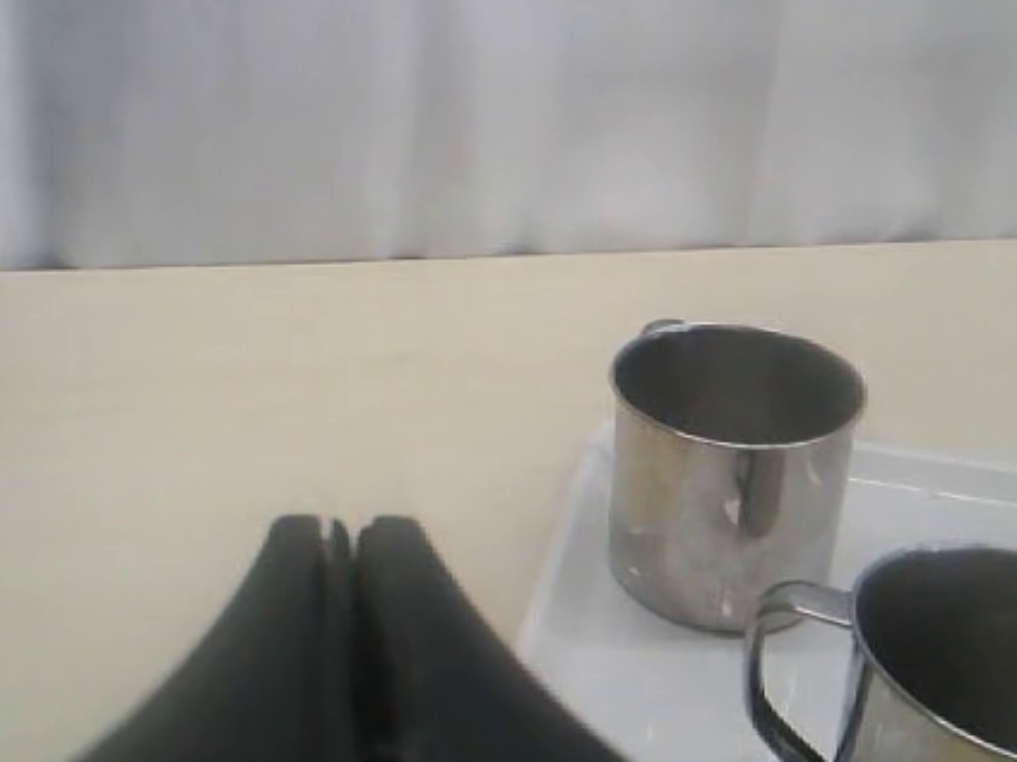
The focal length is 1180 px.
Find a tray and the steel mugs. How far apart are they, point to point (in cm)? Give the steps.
Tray: at (657, 671), depth ~ 40.7 cm
Steel mugs: at (734, 467), depth ~ 39.0 cm
Difference in the image plane ~ 7.5 cm
Depth difference = 40.7 - 39.0 = 1.7 cm
Total distance = sqrt(difference in the image plane**2 + depth difference**2) = sqrt(7.5**2 + 1.7**2) = 7.7 cm
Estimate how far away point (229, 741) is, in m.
0.074
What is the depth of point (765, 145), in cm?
66.7
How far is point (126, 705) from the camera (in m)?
0.404
